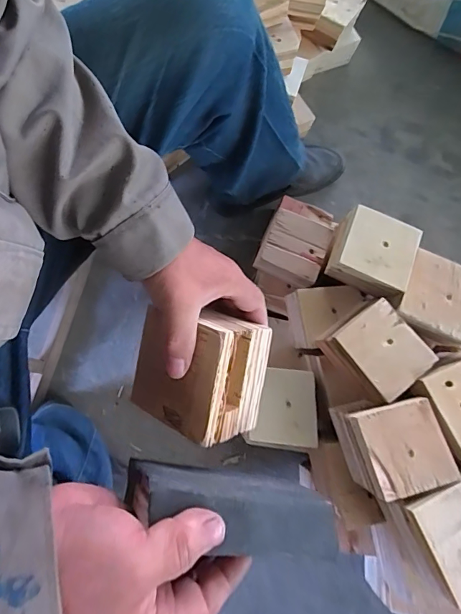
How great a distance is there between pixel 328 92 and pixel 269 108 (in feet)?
1.608

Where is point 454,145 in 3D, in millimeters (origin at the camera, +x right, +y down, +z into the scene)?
(467, -358, 909)

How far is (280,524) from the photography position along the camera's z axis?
13.91 inches

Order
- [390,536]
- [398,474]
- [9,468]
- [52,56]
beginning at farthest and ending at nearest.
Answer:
1. [390,536]
2. [398,474]
3. [9,468]
4. [52,56]

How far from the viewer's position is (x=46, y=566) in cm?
27.9

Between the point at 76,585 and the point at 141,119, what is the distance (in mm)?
349

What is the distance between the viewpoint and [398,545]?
63.8cm

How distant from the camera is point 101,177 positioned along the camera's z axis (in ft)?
1.026

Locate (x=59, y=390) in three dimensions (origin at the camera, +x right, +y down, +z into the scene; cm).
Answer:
(-30.8, 13.7, 74.8)

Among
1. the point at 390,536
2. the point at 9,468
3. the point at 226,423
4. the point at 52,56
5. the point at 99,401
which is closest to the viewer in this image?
the point at 52,56

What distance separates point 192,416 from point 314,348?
341mm

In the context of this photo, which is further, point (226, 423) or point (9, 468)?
point (226, 423)

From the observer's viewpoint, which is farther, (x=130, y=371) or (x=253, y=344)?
(x=130, y=371)

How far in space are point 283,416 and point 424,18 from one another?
993mm

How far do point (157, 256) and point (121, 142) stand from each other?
0.321 feet

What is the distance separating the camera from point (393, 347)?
597mm

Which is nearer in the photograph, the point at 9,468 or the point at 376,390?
the point at 9,468

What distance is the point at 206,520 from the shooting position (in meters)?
0.322

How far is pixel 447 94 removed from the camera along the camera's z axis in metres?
0.940

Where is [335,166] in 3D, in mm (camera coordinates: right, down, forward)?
(202, -287, 815)

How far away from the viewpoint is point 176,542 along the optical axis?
303 millimetres

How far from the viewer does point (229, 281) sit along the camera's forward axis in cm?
37.7

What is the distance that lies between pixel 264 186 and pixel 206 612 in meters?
0.527
